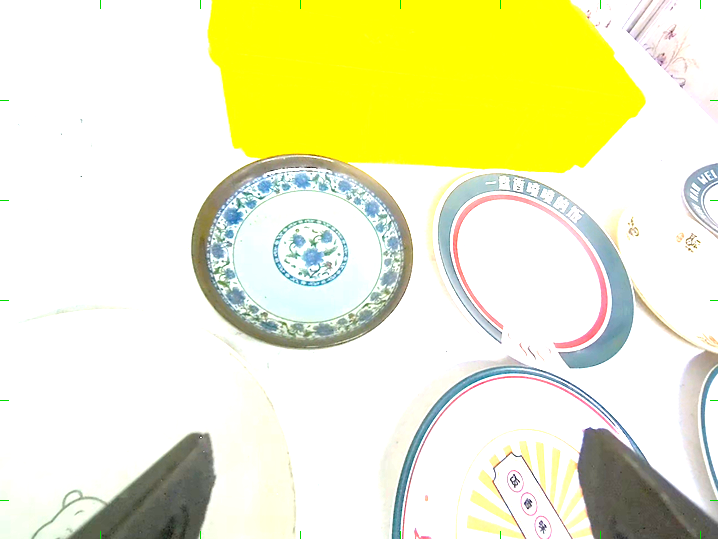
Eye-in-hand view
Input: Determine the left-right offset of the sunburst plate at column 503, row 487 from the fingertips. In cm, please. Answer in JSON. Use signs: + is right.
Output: {"right_cm": 6.4}
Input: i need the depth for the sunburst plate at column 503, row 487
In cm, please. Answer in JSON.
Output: {"result_cm": 22.5}
